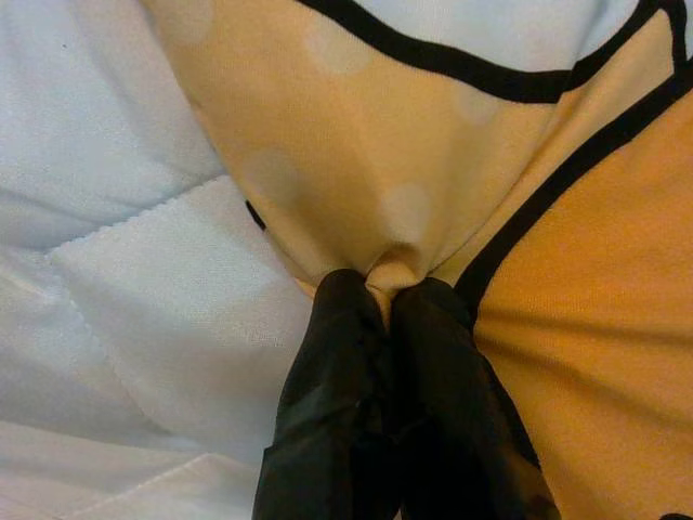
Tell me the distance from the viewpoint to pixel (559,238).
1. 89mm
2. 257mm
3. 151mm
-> 1. 89mm
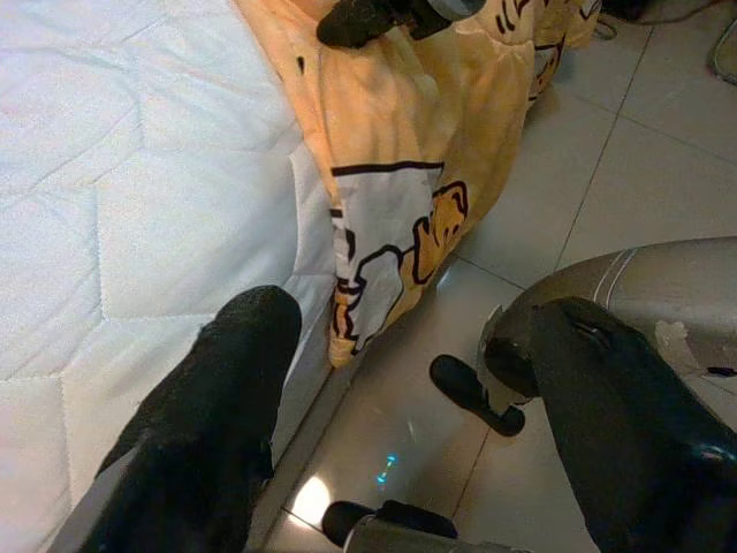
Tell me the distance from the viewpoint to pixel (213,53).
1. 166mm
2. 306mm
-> 2. 306mm
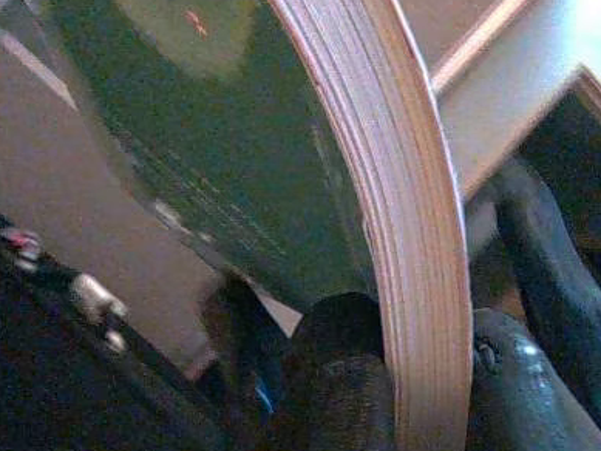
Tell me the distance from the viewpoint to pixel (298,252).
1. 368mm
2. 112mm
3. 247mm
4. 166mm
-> 2. 112mm
